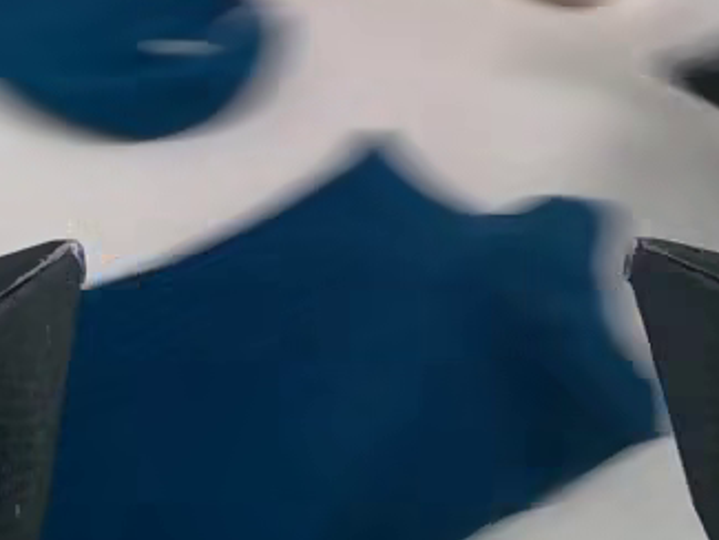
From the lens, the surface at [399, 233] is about 20.8 cm away.
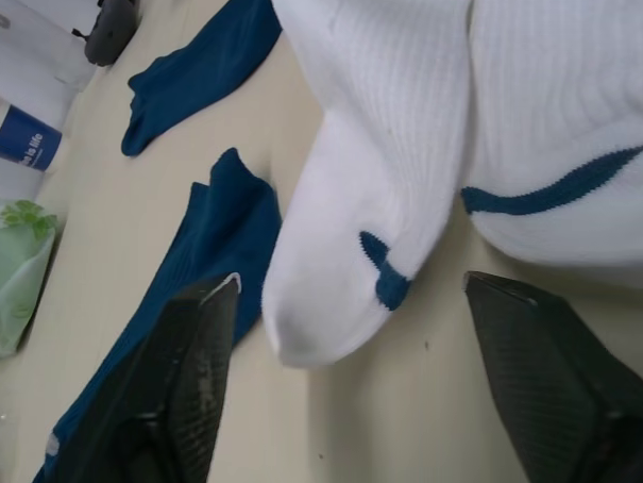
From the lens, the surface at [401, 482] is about 10.1 cm away.
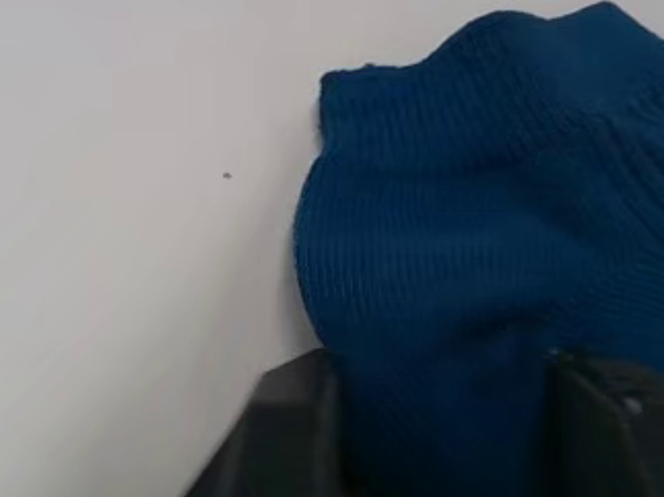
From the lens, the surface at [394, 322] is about 9.6 cm away.
